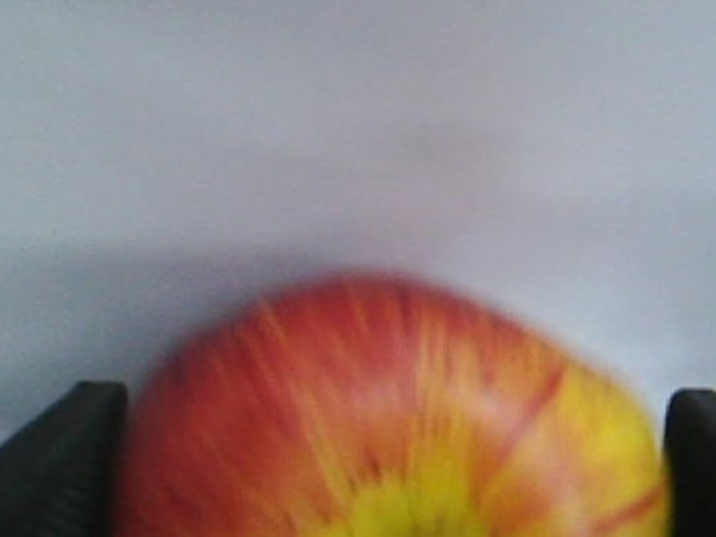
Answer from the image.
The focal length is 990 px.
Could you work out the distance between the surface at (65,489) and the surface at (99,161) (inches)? ~1.9 inches.
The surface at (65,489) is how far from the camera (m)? ~0.099 meters.
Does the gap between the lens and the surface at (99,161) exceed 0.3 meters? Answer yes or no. No.
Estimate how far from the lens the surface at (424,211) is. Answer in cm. ~15.0 centimeters.
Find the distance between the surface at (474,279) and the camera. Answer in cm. ~16.6 centimeters.
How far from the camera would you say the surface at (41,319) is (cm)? ~15.1 centimeters.
